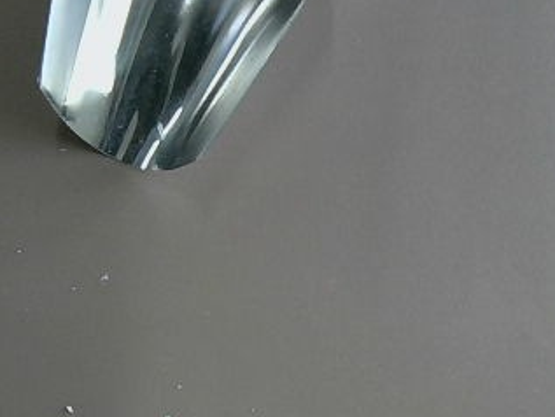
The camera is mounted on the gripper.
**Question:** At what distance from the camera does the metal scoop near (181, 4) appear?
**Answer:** Approx. 0.312 metres

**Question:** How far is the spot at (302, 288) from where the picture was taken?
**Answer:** Approx. 0.329 metres

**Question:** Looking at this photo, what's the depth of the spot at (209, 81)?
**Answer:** Approx. 0.310 metres

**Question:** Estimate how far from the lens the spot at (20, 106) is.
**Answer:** Approx. 0.333 metres

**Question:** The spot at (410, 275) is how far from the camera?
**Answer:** Approx. 0.329 metres

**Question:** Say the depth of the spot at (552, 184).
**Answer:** Approx. 0.333 metres

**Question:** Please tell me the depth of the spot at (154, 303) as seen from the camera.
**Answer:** Approx. 0.327 metres

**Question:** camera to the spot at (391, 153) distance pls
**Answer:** Approx. 0.333 metres

